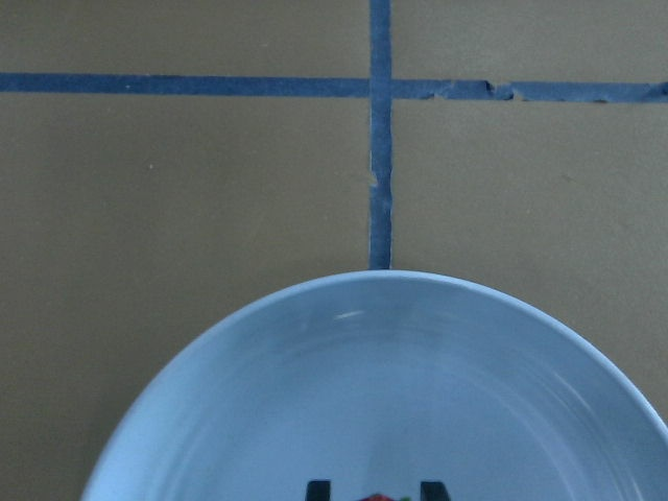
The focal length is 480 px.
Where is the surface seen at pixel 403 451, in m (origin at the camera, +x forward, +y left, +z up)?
(0.174, -0.025, -0.073)

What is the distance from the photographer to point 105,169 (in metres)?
0.207

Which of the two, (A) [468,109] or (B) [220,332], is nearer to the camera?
(B) [220,332]

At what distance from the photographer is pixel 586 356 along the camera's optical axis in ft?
0.529

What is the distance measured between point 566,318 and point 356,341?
83 mm

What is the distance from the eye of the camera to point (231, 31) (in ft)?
0.733

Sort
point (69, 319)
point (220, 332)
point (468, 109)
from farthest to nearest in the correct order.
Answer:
1. point (468, 109)
2. point (69, 319)
3. point (220, 332)

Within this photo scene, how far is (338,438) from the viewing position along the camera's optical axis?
17.6 cm

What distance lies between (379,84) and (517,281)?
0.104 m

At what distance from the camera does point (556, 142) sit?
208mm

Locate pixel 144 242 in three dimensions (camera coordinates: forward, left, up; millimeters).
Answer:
(198, 78, 3)

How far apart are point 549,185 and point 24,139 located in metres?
0.227

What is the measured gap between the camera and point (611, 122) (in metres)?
0.210

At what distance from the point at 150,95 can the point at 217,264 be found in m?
0.085

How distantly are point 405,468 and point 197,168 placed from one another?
0.145 m

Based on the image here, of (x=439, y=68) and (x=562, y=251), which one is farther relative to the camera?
(x=439, y=68)

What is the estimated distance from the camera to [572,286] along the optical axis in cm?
19.1

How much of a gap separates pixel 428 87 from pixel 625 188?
9.4 centimetres

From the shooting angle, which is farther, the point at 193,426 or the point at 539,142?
the point at 539,142

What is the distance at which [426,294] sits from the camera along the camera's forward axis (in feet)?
0.555

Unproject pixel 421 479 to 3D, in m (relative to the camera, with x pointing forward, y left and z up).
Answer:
(0.172, -0.031, -0.082)

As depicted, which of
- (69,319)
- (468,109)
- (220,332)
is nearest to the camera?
(220,332)

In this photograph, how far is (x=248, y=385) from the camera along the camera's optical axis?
175 mm
